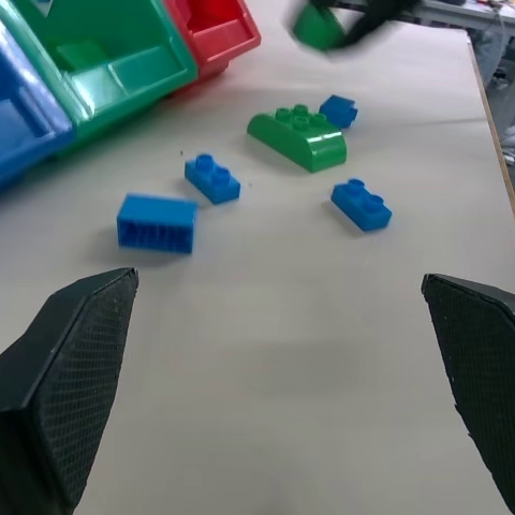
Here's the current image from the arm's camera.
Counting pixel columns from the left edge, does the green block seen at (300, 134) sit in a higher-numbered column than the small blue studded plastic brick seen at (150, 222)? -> yes
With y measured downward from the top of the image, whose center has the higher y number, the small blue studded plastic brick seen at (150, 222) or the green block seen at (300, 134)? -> the small blue studded plastic brick
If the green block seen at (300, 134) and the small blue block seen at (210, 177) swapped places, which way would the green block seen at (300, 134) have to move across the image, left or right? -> left
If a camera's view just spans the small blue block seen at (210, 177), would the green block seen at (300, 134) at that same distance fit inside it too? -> no
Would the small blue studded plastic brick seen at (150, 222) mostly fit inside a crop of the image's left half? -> yes
